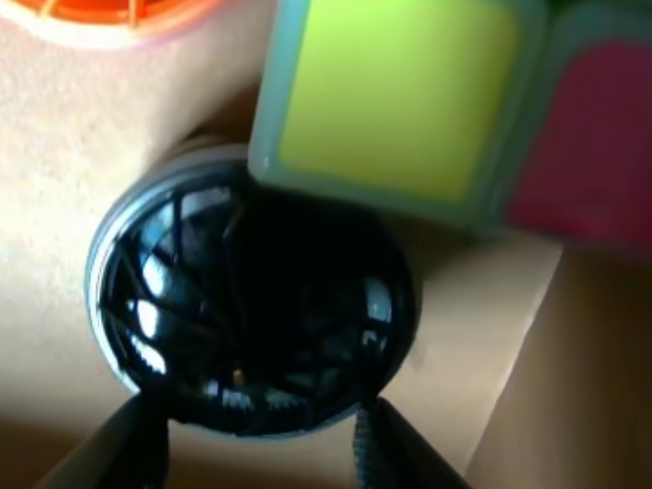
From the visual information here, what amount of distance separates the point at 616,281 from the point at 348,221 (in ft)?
0.155

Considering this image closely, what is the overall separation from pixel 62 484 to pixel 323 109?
0.052m

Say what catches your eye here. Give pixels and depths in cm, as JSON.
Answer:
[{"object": "black ball", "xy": [249, 310], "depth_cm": 9.1}, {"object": "cube", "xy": [399, 75], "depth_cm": 6.1}]

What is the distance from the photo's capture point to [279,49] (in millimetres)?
61

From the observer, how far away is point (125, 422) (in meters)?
0.083

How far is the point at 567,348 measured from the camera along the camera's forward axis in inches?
4.41

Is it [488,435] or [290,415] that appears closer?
[290,415]

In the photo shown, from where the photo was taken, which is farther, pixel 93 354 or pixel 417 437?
pixel 93 354

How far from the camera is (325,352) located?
0.095 metres

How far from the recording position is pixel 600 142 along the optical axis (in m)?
0.064

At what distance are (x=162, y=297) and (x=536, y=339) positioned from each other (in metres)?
0.073

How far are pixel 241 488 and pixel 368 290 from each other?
0.074 m

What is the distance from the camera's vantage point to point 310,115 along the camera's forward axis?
62 millimetres

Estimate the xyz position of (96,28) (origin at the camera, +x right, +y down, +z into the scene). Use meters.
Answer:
(-0.035, -0.034, 0.086)

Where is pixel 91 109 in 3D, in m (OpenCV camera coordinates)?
(-0.042, -0.024, 0.101)

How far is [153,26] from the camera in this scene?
0.286 ft

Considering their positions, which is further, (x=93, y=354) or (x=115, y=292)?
(x=93, y=354)

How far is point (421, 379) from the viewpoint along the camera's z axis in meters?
0.127
